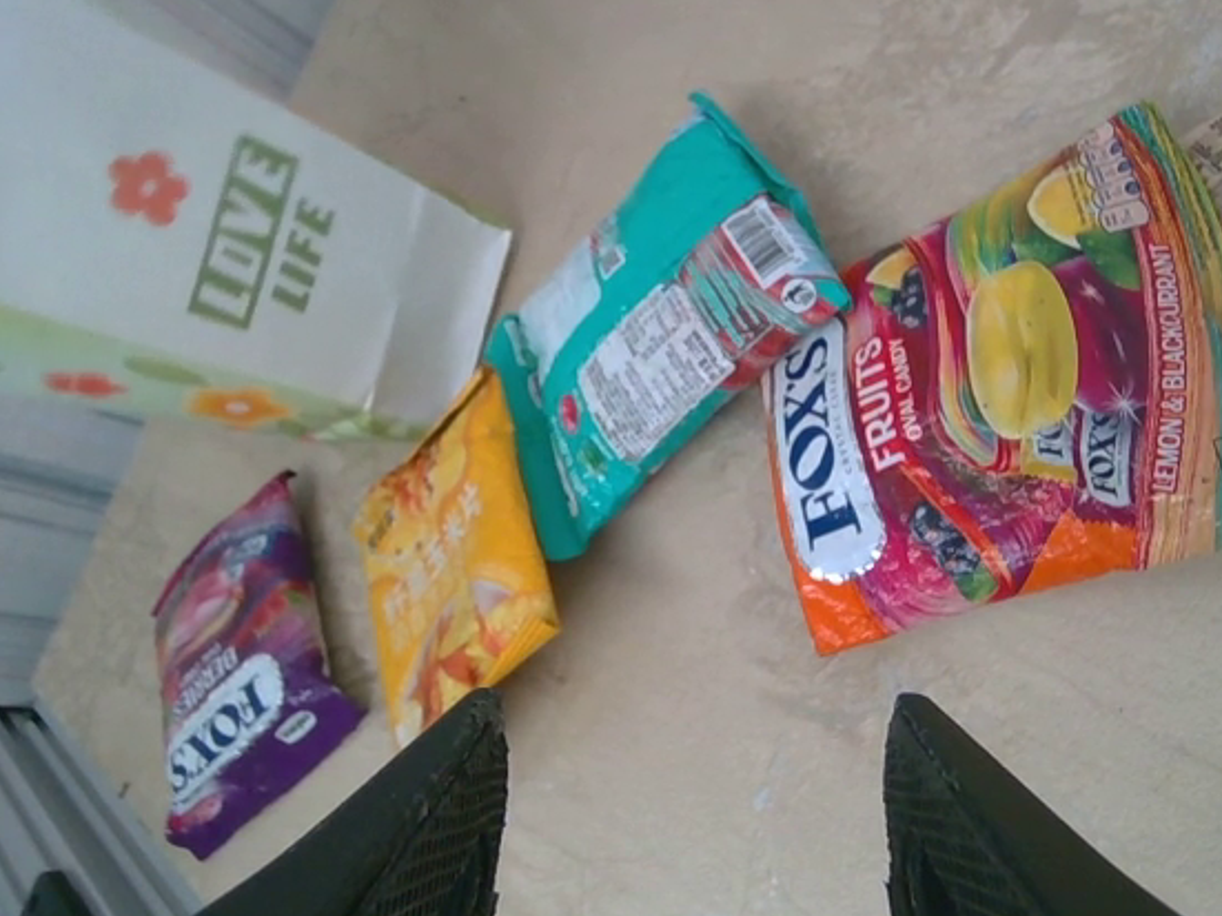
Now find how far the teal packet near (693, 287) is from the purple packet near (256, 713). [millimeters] ~291 millimeters
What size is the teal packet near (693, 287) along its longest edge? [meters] Around 0.150 meters long.
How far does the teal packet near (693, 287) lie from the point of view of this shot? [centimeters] The camera is 32.1 centimeters from the teal packet near (693, 287).
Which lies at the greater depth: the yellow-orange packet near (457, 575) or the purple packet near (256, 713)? Farther: the purple packet
